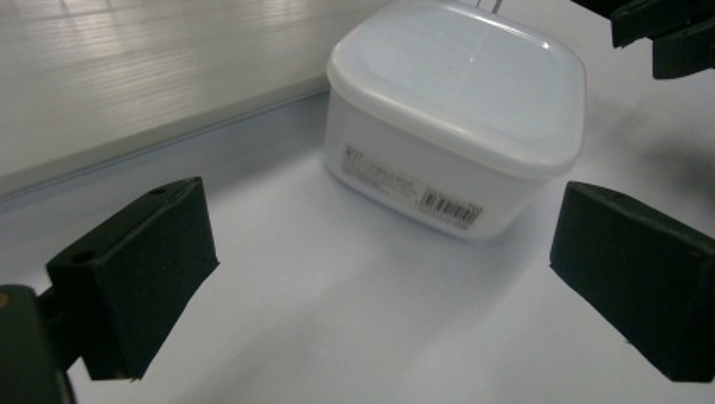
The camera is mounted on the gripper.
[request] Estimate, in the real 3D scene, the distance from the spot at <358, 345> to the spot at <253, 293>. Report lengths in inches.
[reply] roughly 1.9 in
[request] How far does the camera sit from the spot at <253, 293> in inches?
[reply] roughly 5.9 in
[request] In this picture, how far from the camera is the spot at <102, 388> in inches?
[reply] roughly 4.0 in
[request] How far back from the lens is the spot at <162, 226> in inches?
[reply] roughly 2.9 in
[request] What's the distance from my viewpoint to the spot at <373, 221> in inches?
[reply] roughly 7.2 in
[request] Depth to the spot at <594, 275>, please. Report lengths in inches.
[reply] roughly 3.3 in
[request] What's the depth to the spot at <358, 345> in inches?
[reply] roughly 5.6 in
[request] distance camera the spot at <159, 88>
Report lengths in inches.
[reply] roughly 7.6 in
